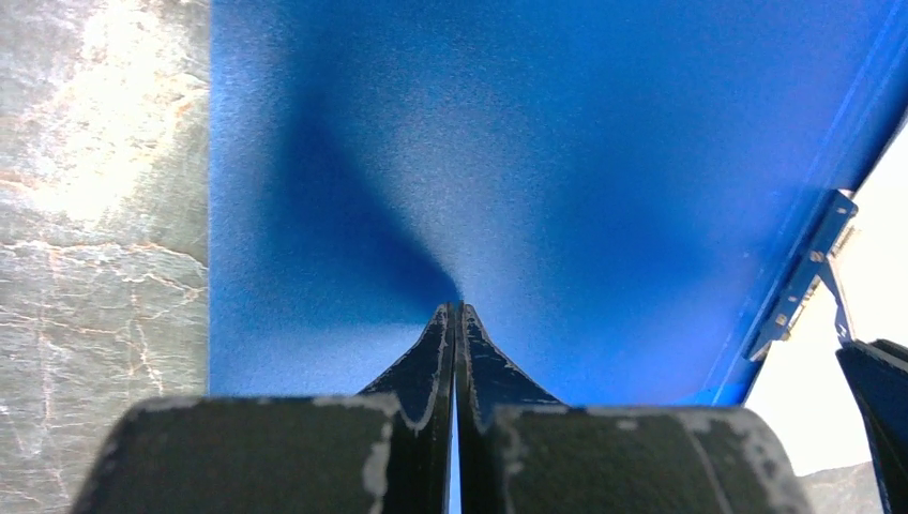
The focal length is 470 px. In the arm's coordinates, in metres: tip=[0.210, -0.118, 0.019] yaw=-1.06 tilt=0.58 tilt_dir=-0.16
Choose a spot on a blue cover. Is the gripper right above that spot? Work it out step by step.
Blue cover: pixel (559, 161)
Spot straight below the gripper: (442, 299)
Gap right in the picture ≈ 0.041 m
Gap up in the picture ≈ 0.045 m
Picture right, in the arm's axes = (cos(yaw), sin(yaw)) = (cos(-1.06), sin(-1.06)) = (0.489, -0.872)
Picture up, in the arm's axes = (-sin(yaw), cos(yaw)) = (0.872, 0.489)
Move = gap right × picture right + gap up × picture up = 0.041 × (0.489, -0.872) + 0.045 × (0.872, 0.489) = (0.059, -0.014) m
Target = tip + move = (0.210, -0.118) + (0.059, -0.014) = (0.269, -0.132) m
Distance to move = √(0.059² + (-0.014)²) = 0.061 m
Lined up (within 0.02 m)? 0.061 ≥ 0.02, so no
